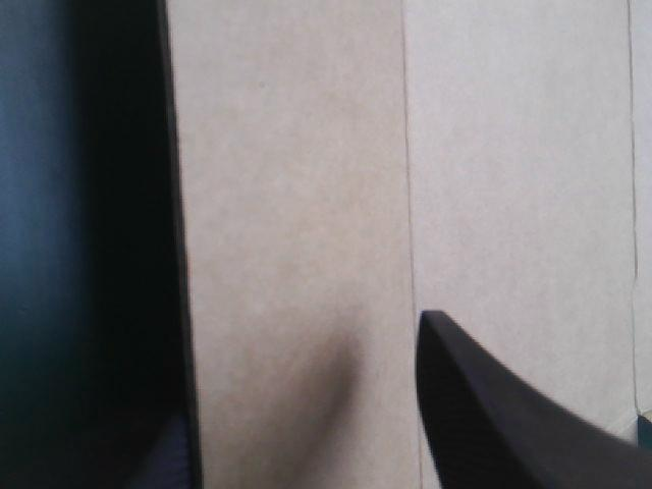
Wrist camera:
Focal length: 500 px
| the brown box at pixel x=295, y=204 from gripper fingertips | 0.04 m. |
